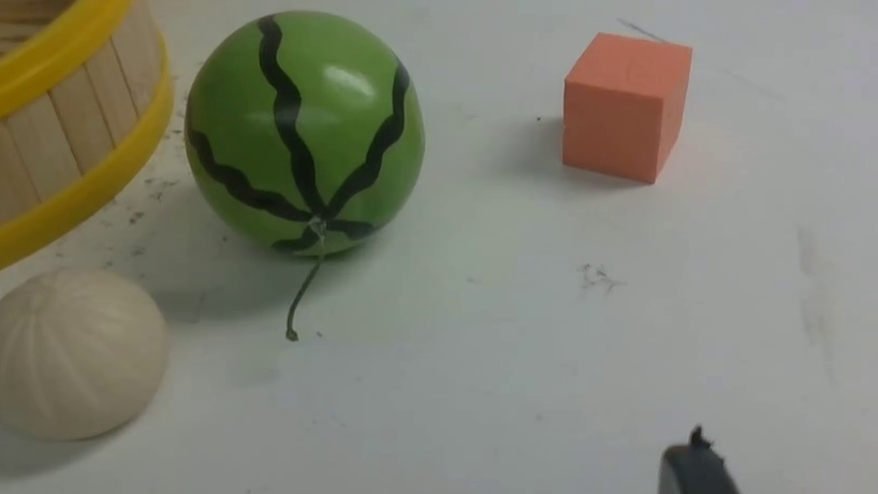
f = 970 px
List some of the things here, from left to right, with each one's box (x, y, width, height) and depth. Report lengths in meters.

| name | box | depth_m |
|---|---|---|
| green toy watermelon | [185, 11, 239, 329] | 0.273 |
| orange cube | [562, 33, 130, 151] | 0.316 |

